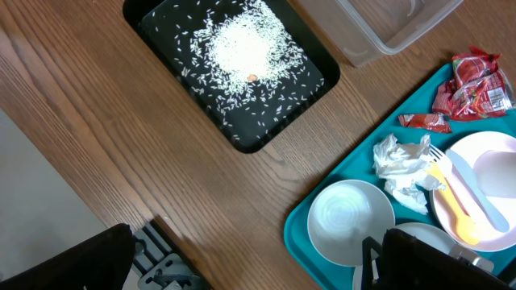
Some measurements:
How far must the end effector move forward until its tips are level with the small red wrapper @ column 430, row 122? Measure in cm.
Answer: 29.8 centimeters
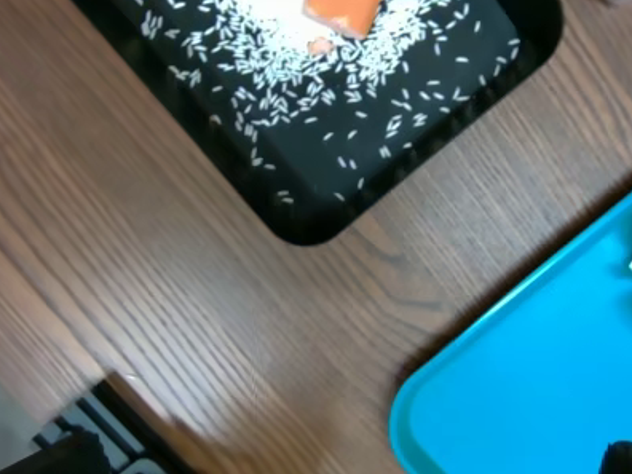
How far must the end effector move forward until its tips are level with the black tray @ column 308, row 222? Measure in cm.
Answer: 22.6 centimeters
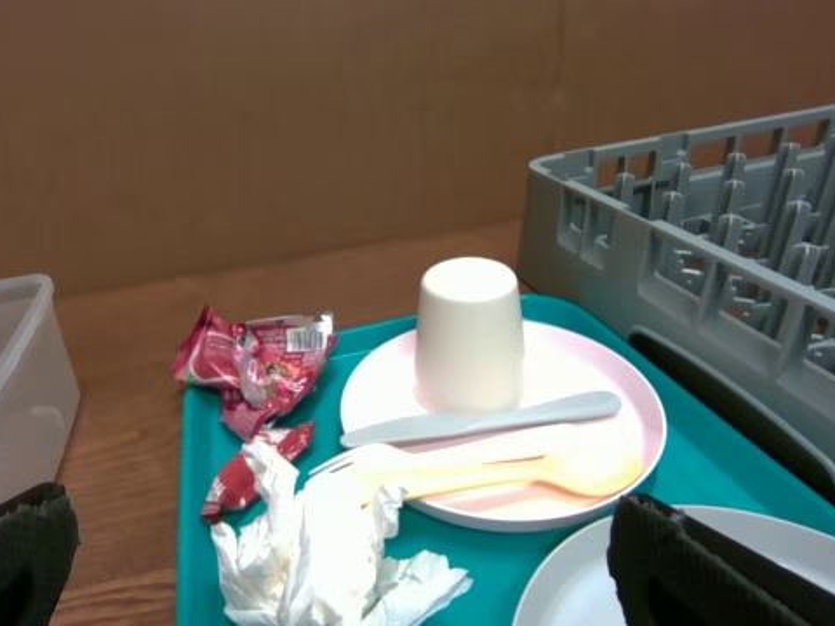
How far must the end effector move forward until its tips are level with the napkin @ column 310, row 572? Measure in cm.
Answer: 8.6 centimeters
